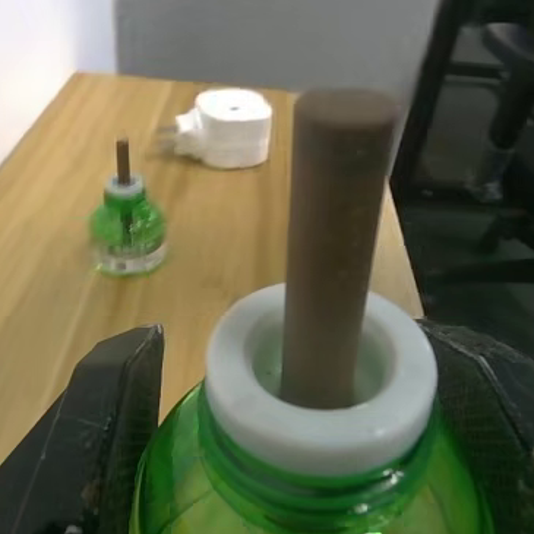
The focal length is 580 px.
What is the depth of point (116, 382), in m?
0.07
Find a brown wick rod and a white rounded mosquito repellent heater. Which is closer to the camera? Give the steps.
Brown wick rod: pixel (341, 234), depth ≈ 5.7 cm
White rounded mosquito repellent heater: pixel (227, 126), depth ≈ 42.5 cm
Compare the depths: 5.7 < 42.5
Answer: brown wick rod
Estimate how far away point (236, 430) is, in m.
0.06
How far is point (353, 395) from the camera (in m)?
0.07
